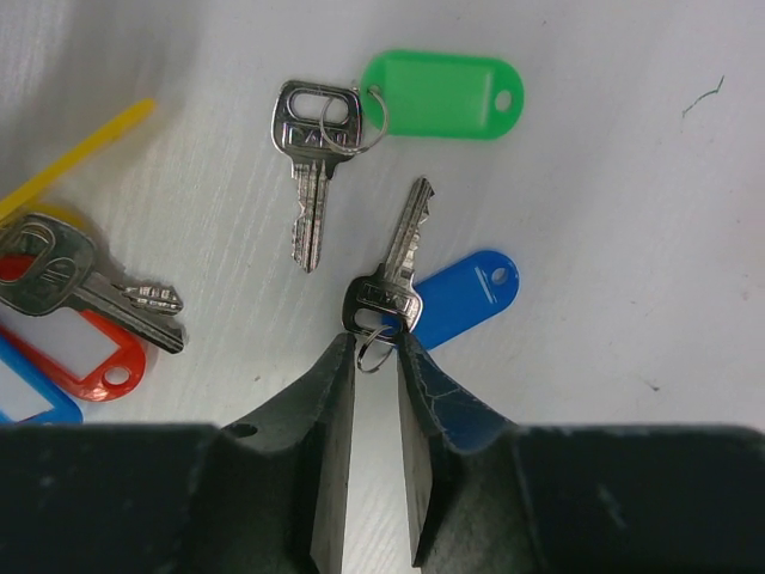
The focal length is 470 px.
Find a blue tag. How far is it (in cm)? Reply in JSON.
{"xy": [469, 292], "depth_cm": 15.3}
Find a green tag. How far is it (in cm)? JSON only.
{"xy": [436, 95], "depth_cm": 12.9}
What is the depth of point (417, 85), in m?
0.13
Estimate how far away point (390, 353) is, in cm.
15.7
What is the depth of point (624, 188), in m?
0.15
